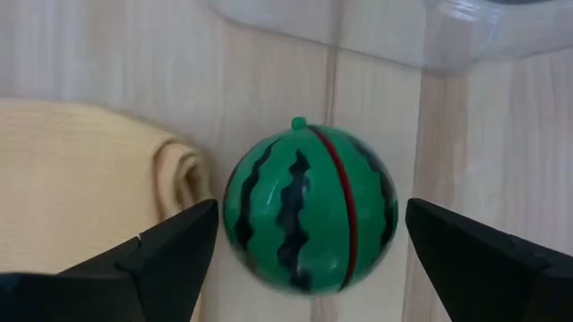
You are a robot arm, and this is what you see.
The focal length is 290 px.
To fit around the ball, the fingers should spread 6 cm.
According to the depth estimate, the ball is 8 cm from the camera.
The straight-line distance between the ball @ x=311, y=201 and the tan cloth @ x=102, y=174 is 9 cm.
